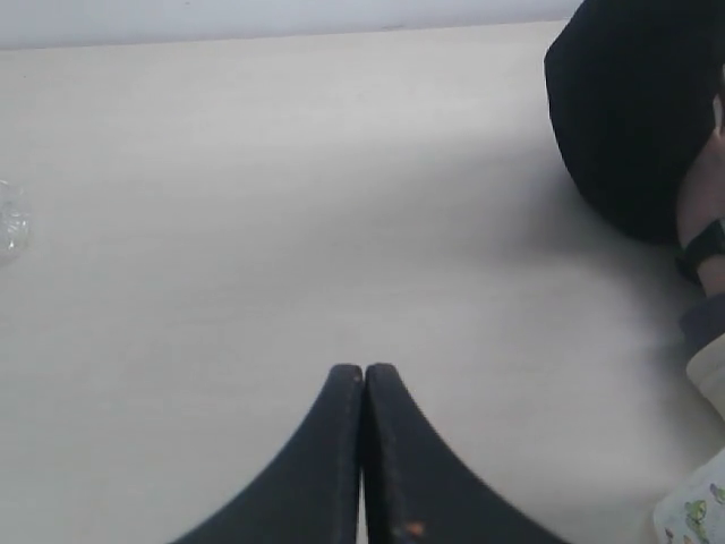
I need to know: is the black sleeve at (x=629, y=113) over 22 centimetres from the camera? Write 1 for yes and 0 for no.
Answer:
1
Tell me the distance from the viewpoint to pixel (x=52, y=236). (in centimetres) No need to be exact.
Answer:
48 centimetres
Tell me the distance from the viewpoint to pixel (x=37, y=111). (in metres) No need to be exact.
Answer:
0.60 metres
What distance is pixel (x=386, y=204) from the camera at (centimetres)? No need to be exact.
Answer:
50 centimetres
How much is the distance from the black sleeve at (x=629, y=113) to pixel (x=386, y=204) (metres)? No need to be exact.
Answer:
0.21 metres
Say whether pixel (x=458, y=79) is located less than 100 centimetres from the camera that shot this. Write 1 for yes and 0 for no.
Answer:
1
